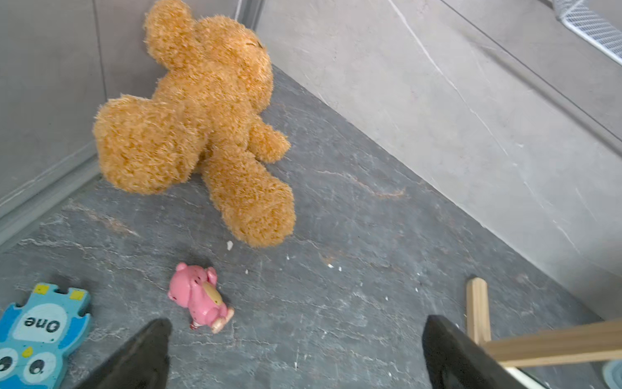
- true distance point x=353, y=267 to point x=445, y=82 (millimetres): 318
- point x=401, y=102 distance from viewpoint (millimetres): 499
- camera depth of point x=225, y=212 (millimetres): 271
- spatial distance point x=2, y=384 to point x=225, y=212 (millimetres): 184
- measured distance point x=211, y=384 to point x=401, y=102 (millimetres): 472
